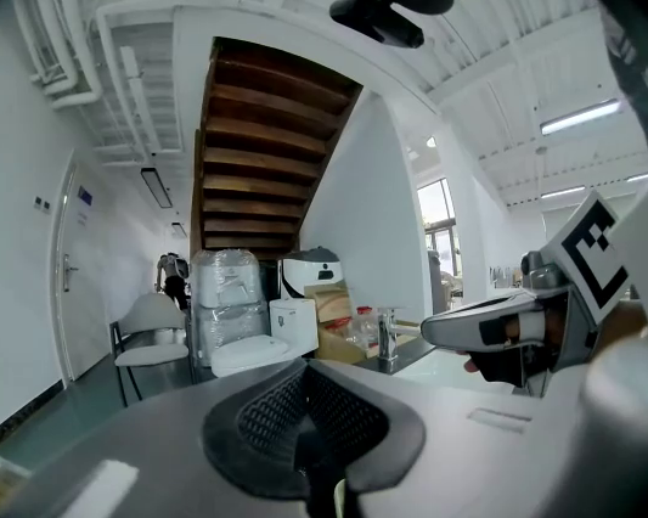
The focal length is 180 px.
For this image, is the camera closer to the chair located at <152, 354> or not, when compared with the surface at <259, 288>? yes
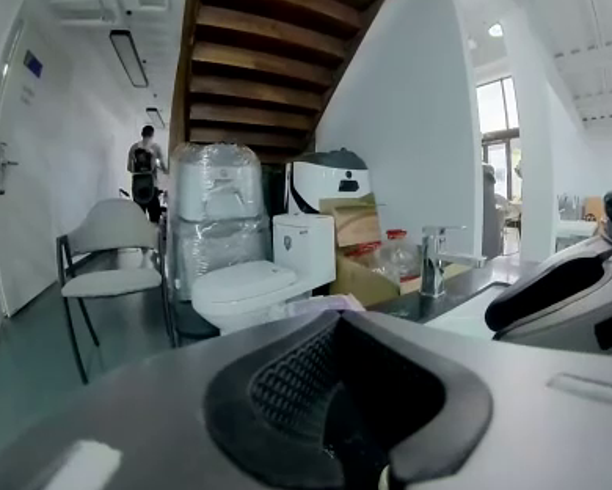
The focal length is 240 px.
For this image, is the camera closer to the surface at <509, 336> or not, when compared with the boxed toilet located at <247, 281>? yes
